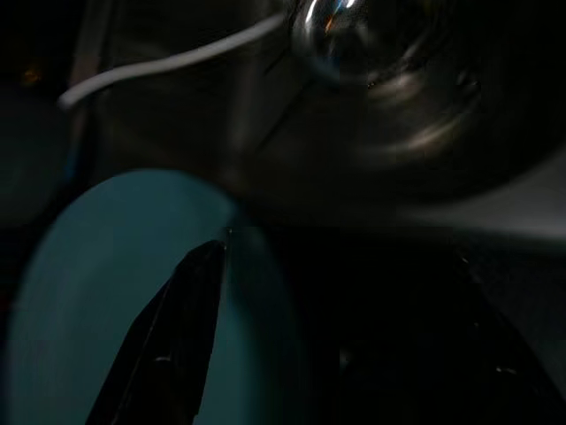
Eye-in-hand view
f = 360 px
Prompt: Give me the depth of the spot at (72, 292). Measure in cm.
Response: 20.4 centimeters.

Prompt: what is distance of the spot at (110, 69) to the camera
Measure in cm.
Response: 30.1 centimeters.

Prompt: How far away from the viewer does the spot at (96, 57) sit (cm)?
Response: 30.2 centimeters.

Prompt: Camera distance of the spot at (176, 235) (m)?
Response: 0.174 meters.

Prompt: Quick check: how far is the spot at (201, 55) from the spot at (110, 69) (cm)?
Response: 7.6 centimeters.

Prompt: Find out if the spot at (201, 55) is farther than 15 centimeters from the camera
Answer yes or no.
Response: Yes.

